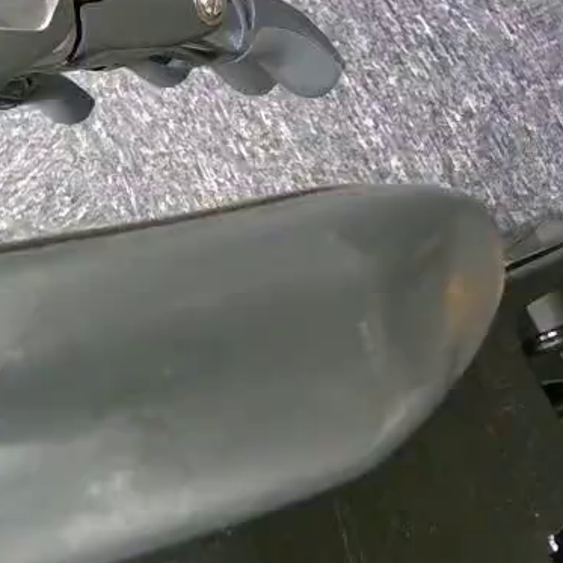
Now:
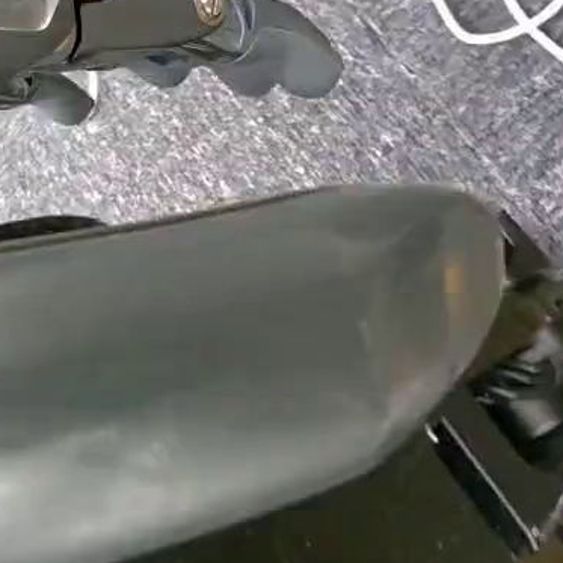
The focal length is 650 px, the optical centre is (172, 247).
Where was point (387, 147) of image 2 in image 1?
[468, 112]
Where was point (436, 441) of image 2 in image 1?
[556, 549]
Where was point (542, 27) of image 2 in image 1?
out of view
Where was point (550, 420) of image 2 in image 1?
out of view
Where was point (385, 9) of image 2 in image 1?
out of view
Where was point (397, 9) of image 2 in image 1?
out of view
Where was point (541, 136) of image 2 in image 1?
out of view
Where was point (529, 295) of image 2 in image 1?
out of view
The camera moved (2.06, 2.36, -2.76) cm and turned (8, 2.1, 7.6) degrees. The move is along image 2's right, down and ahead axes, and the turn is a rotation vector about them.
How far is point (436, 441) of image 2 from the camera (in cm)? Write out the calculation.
In image 1: (556, 549)
Lens distortion: too large to triangulate
Estimated depth ≈ 15.3 cm
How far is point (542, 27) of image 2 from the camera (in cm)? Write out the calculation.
In image 1: out of view, so can't triangulate
Estimated depth ≈ 50.6 cm
